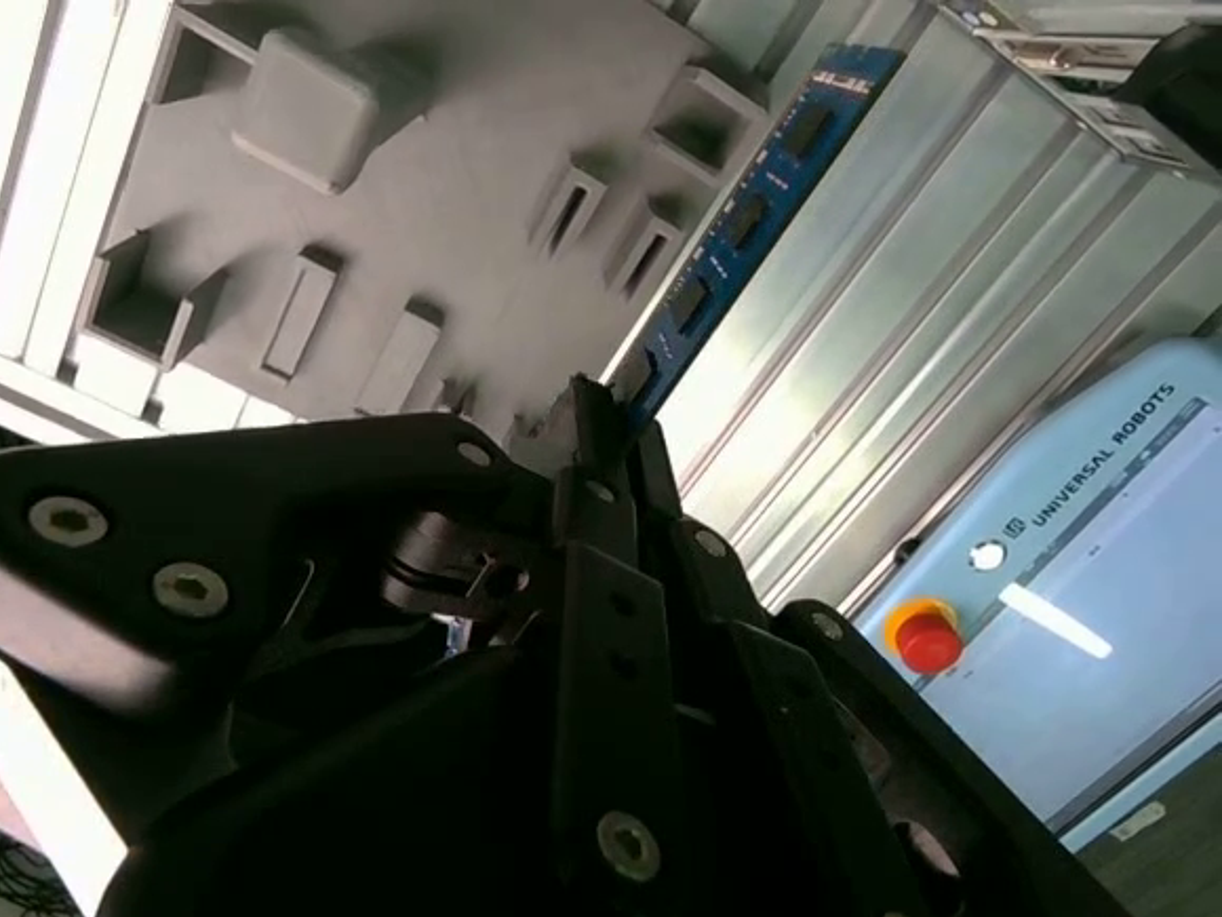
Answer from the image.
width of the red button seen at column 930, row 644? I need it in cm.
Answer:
2.5 cm
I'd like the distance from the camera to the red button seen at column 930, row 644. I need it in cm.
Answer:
39.5 cm
